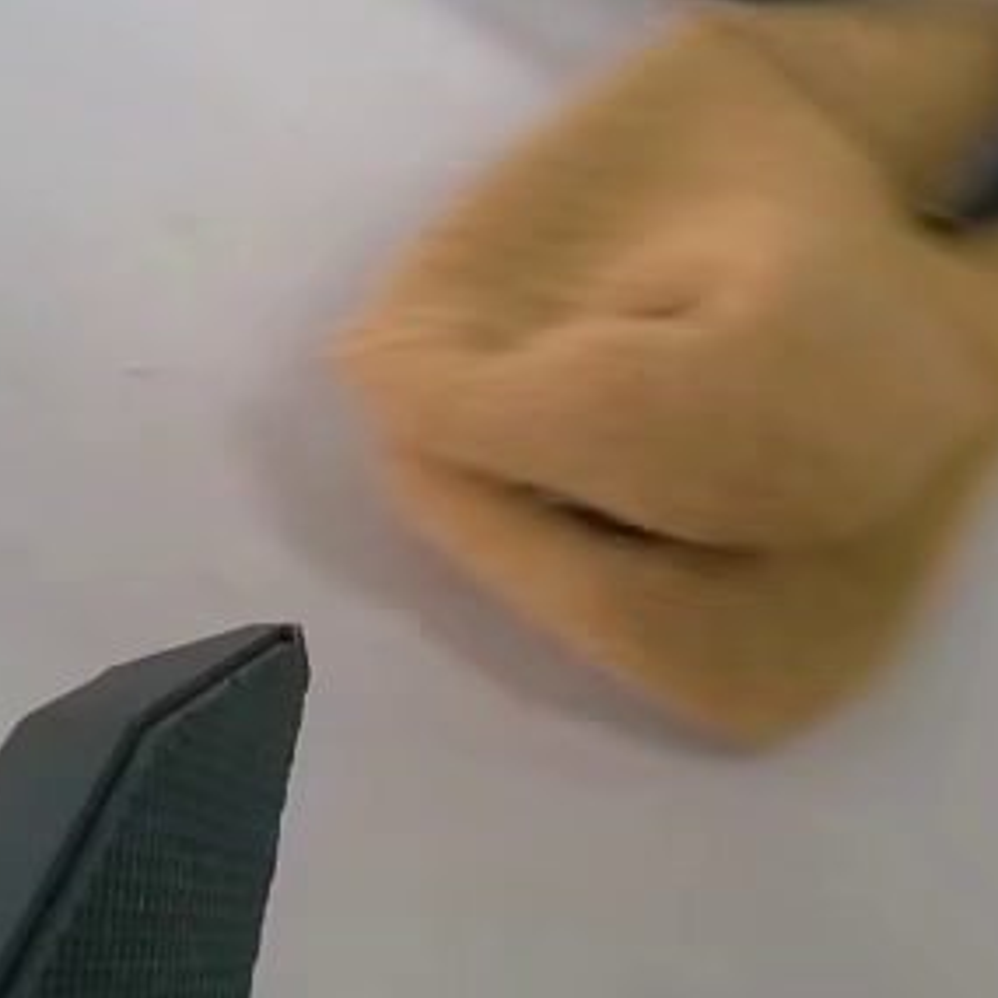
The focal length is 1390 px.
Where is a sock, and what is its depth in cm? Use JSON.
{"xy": [754, 411], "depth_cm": 14.8}
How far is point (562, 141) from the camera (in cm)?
18.4
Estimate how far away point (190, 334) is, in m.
0.16
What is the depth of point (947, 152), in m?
0.21
